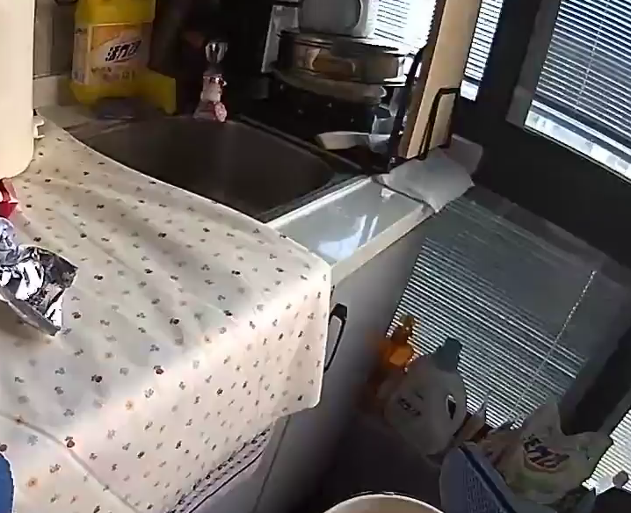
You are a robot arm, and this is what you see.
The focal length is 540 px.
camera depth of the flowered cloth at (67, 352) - 14.2 in
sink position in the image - (225, 159)
